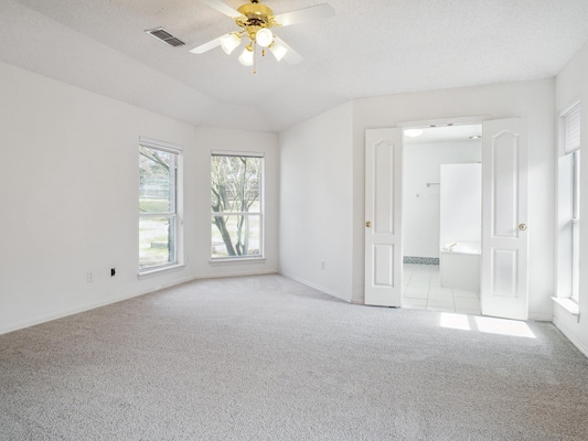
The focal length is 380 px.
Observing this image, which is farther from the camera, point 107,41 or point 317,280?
point 317,280

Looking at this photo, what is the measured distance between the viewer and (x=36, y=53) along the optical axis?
10.7ft

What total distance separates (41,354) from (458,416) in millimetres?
2903

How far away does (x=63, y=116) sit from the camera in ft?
12.3

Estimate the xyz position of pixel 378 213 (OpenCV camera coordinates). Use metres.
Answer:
(0.98, -0.08, 4.41)

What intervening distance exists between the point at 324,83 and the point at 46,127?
9.55 feet

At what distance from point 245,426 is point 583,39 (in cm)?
370

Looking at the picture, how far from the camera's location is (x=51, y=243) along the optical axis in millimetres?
3664

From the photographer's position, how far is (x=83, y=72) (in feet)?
12.1

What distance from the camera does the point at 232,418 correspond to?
2.03m

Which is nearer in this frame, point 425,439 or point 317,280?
point 425,439

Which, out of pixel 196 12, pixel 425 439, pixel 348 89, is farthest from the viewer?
pixel 348 89

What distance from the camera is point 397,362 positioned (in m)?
2.80

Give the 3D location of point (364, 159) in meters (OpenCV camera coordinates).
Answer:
(0.83, -0.73, 4.48)

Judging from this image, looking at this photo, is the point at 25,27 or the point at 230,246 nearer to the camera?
the point at 25,27

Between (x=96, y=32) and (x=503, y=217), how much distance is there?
4.22 meters

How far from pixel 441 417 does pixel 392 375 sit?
0.52 meters

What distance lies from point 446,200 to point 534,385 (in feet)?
13.9

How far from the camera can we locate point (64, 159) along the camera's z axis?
12.4ft

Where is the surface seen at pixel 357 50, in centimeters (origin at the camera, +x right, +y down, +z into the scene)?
(58, -156, 346)

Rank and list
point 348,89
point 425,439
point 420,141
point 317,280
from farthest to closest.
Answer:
point 420,141
point 317,280
point 348,89
point 425,439

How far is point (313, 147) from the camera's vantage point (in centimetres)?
533

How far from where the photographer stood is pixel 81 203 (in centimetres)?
397
